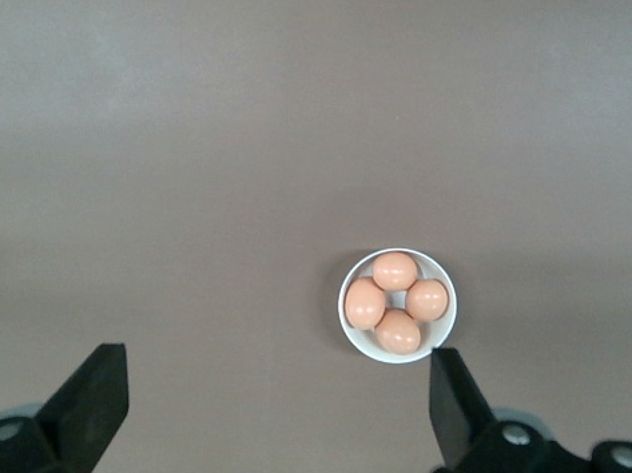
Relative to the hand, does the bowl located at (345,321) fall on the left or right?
I'd say right.
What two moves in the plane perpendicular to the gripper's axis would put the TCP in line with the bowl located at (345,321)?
To center the bowl located at (345,321) on the tool axis, the gripper moves 43 mm right and 135 mm down.
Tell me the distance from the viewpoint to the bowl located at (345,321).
The camera is 527 mm from the bowl located at (345,321).
